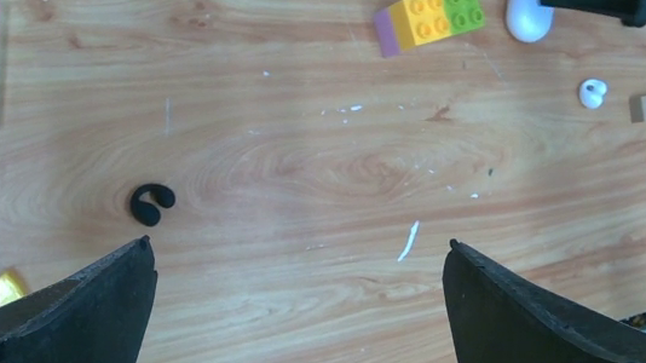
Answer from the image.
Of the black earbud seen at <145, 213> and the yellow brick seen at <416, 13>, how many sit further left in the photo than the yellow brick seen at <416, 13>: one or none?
one

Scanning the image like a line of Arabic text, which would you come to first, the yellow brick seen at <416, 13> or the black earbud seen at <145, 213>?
the yellow brick

